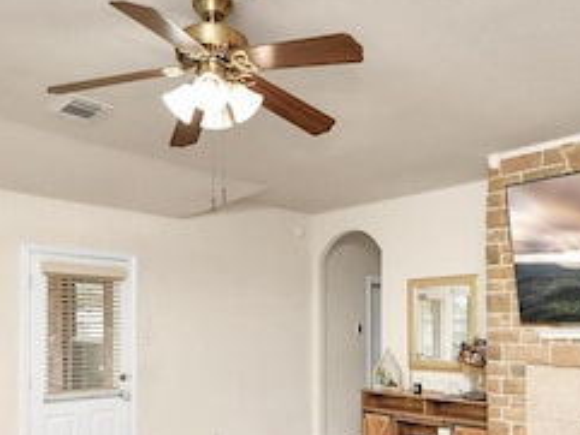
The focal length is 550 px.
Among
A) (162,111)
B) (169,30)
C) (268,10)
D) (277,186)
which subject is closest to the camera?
(169,30)

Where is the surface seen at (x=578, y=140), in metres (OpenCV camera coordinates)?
(1.85, -0.43, 3.78)

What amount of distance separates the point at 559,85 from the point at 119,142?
8.39 feet

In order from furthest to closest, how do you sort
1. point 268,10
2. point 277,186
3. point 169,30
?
point 277,186 → point 268,10 → point 169,30

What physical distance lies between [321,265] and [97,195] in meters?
2.58

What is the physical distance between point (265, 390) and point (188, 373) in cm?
94

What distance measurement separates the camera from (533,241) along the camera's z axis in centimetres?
381

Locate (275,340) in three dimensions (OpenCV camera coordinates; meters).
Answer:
(-0.16, 1.31, 5.44)

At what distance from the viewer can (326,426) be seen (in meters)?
5.63

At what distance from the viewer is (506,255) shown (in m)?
3.98

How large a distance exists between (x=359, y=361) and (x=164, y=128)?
13.0ft

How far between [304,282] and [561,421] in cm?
296

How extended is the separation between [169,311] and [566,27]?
11.3 feet

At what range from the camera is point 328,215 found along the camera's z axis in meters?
5.86

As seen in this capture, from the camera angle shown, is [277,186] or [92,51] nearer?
[92,51]

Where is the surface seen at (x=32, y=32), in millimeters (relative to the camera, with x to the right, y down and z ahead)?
(-1061, -715, 2377)

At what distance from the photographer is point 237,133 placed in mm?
3562

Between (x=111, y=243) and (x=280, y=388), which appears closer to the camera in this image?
(x=111, y=243)

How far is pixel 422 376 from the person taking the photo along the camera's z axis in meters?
4.88

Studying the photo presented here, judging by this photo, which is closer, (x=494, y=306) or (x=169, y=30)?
(x=169, y=30)

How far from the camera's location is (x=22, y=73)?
2707 mm

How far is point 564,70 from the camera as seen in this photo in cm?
290

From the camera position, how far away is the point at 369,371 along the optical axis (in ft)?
21.1
